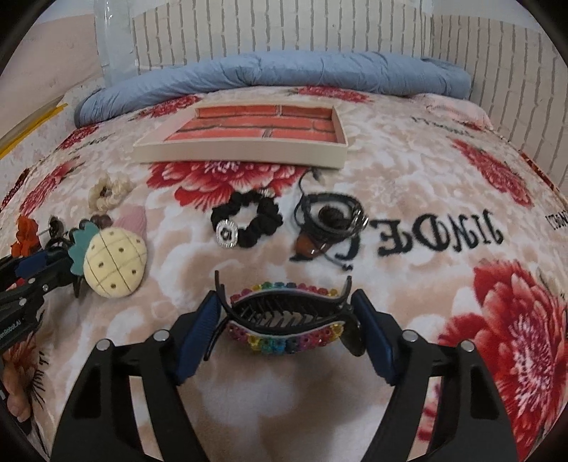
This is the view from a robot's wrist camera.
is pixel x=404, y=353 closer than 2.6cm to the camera Nope.
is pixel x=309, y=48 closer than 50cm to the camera Nope.
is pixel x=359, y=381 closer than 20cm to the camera Yep.
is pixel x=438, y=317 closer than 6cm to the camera Nope.
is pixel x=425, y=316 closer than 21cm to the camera Yep.
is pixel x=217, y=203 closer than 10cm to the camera Nope.
